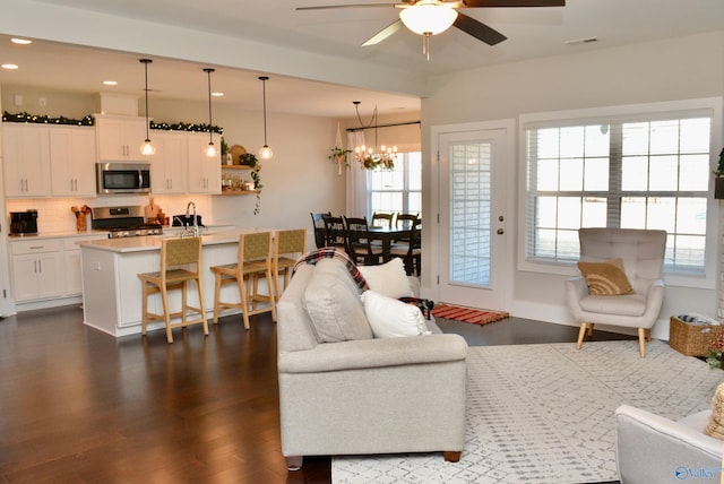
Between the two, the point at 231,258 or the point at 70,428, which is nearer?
the point at 70,428

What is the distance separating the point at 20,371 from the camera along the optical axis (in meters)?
4.59

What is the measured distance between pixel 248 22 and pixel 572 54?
3.27 m

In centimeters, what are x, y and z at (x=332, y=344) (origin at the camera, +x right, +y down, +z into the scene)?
(-15, 52, 292)

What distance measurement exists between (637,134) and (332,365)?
13.7ft

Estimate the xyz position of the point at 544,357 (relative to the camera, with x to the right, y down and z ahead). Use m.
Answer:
(1.54, 0.98, 4.85)

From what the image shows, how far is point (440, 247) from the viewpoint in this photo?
709 cm

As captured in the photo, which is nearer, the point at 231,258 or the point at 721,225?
the point at 721,225

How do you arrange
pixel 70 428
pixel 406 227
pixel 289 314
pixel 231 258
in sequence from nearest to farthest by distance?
pixel 289 314 → pixel 70 428 → pixel 231 258 → pixel 406 227

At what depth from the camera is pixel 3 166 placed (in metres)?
6.86

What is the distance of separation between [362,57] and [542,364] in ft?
11.5

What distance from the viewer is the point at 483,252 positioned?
264 inches

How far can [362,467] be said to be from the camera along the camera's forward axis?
295 centimetres

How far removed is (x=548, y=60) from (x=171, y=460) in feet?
16.9

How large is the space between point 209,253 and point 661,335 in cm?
463

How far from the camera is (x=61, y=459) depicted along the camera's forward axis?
3.10 meters

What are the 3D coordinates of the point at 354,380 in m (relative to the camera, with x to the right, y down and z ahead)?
(-0.04, 0.69, 2.87)

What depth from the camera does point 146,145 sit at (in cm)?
666

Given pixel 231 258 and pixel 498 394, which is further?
pixel 231 258

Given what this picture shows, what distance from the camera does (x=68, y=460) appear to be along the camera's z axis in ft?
10.1

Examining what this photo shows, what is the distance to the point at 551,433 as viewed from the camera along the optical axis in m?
3.34

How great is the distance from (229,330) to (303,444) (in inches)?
124

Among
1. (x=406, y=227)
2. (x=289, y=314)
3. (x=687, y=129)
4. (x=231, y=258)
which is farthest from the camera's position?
(x=406, y=227)
